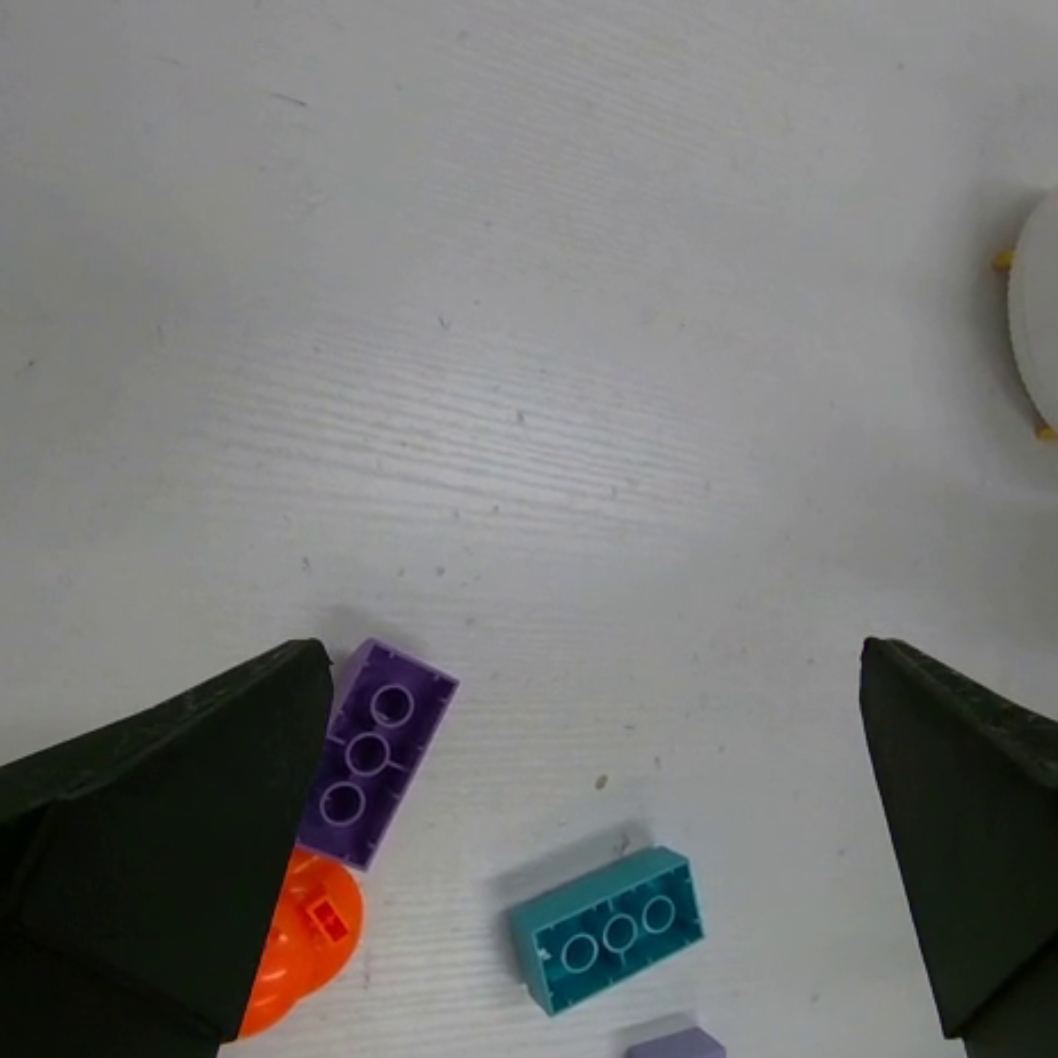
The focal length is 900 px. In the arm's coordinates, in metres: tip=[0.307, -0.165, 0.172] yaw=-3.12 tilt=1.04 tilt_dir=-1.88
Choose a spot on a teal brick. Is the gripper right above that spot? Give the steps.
Teal brick: pixel (611, 926)
Going straight down, the gripper lands at: (385, 644)
Gap right in the picture ≈ 0.083 m
Gap up in the picture ≈ -0.101 m
Picture right, in the arm's axes = (cos(yaw), sin(yaw)) = (cos(-3.12), sin(-3.12)) = (-1.000, -0.022)
Picture up, in the arm's axes = (-sin(yaw), cos(yaw)) = (0.022, -1.000)
Move = gap right × picture right + gap up × picture up = 0.083 × (-1.000, -0.022) + (-0.101) × (0.022, -1.000) = (-0.085, 0.099) m
Target = tip + move = (0.307, -0.165) + (-0.085, 0.099) = (0.222, -0.066) m
Length of the move = √((-0.085)² + 0.099²) = 0.130 m
Lined up (within 0.02 m)? 0.130 ≥ 0.02, so no
